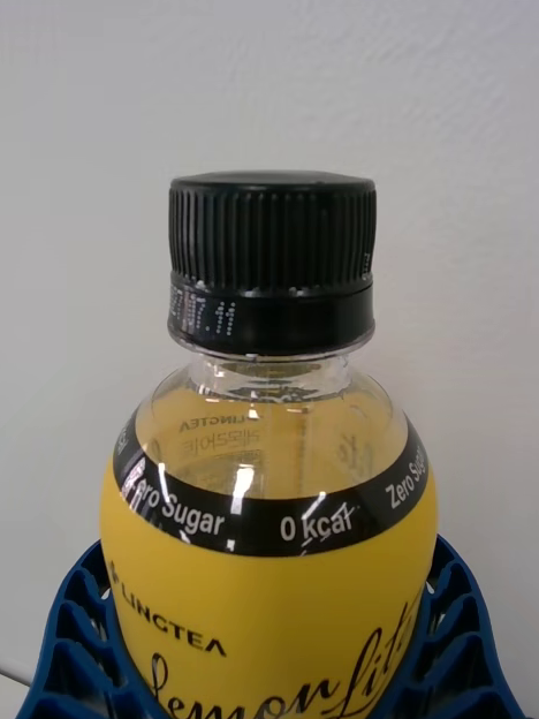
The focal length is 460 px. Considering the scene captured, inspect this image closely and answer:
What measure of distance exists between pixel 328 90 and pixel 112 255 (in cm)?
13.5

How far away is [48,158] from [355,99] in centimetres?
16.3

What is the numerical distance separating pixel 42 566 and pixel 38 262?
268 millimetres

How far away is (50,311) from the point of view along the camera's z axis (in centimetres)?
27.1

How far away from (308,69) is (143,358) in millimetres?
166

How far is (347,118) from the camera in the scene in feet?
0.62

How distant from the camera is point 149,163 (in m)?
0.22

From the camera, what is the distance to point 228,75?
0.20 meters

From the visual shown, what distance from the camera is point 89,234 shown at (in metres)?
0.25

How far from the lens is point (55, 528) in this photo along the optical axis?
0.35m

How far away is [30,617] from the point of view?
0.42 metres

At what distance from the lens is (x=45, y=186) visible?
0.25 meters

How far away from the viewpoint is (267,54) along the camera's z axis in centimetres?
19.0

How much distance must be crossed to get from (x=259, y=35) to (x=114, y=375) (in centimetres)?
18.9

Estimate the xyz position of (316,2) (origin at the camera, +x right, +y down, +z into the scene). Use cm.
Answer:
(1.8, -14.0, 17.8)

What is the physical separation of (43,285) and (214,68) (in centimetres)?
15.4

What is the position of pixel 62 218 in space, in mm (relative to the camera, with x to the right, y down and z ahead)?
(-114, -78, 248)

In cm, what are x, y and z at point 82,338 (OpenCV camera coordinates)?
(-11.2, -1.3, 27.0)
